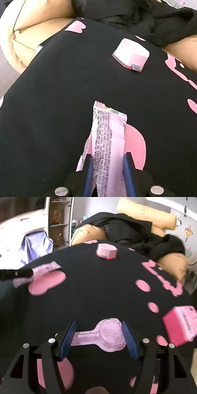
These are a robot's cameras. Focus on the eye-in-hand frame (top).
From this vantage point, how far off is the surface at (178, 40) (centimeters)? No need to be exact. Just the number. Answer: 55
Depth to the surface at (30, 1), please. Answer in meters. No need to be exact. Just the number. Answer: 0.38
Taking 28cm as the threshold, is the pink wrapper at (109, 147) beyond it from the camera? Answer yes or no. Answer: no
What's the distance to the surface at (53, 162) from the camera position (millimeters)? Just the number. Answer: 126
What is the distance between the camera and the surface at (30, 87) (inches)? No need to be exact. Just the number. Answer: 7
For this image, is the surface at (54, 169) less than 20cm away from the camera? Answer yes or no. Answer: yes
